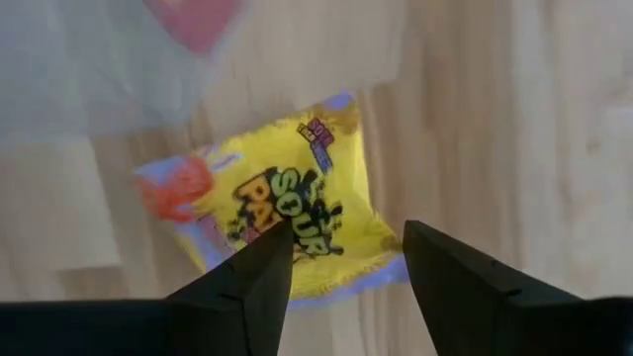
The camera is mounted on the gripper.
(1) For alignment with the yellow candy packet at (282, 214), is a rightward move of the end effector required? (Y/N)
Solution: N
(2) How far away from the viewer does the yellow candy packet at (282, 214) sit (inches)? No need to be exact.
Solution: 4 inches
